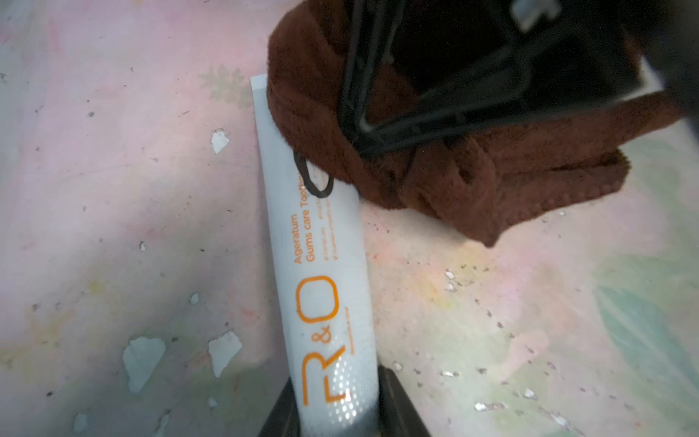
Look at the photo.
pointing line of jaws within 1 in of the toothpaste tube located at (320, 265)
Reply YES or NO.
NO.
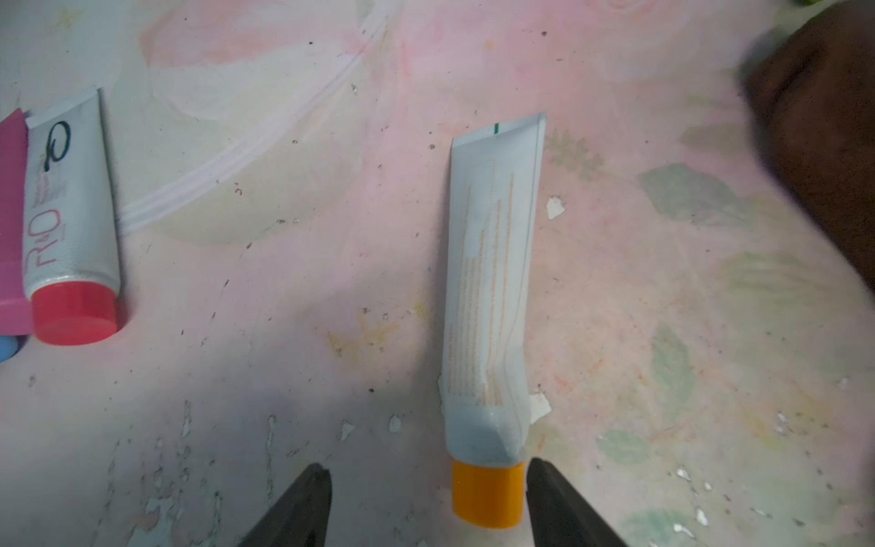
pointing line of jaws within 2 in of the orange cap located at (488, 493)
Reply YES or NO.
YES.
